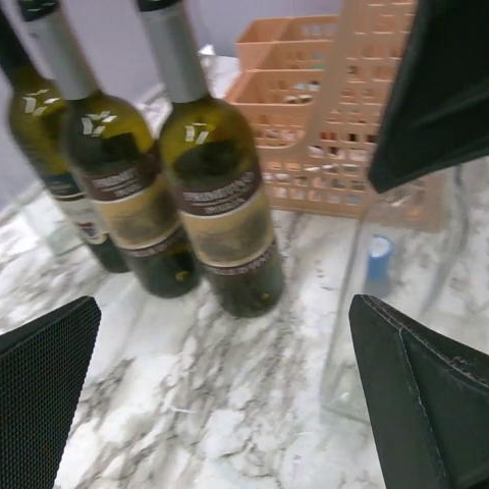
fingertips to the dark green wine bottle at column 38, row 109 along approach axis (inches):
9.8
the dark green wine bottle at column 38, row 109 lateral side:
left
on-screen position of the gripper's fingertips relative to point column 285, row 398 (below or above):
above
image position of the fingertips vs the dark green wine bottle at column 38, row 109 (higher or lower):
lower
